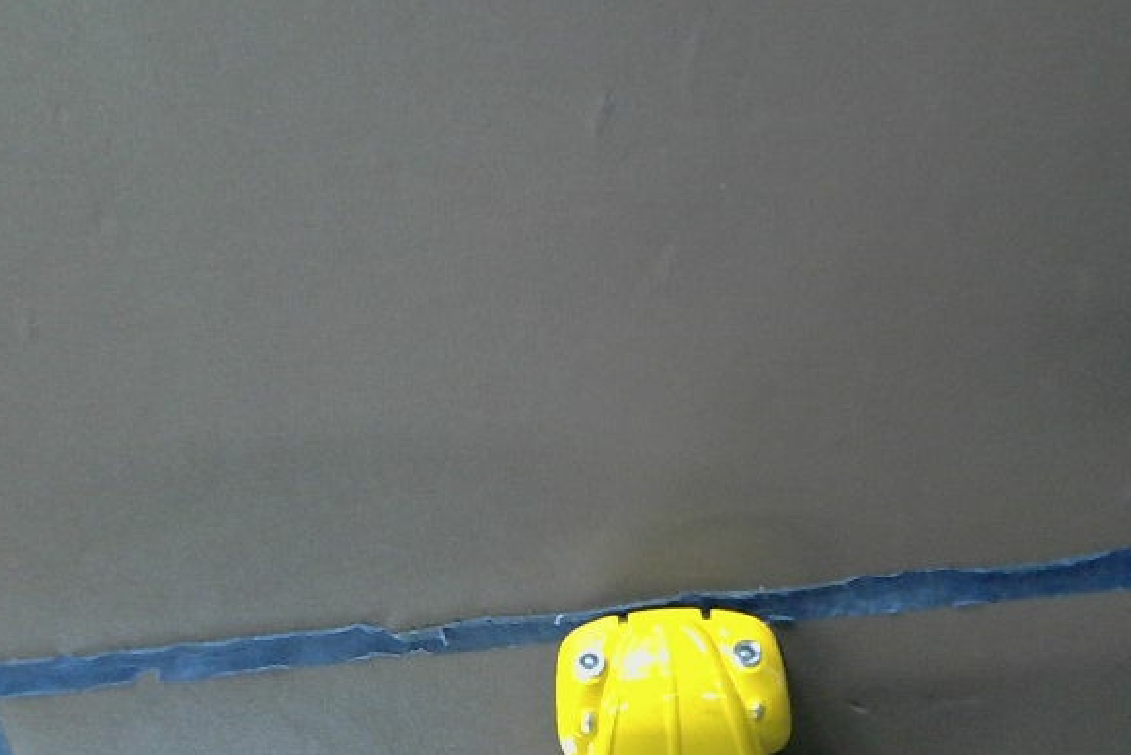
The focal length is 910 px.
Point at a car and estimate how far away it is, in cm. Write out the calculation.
Pixel: (671, 693)
Edge pixels: (556, 722), (788, 722)
Span in pixels = 788 - 556 = 232 px
Physical span ~ 4.6 cm
Depth = focal length * physical span / span in pixels = 910 * 4.6 / 232 = 18.0 cm
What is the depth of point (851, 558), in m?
0.193
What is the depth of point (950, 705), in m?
0.202
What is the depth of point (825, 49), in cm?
16.7
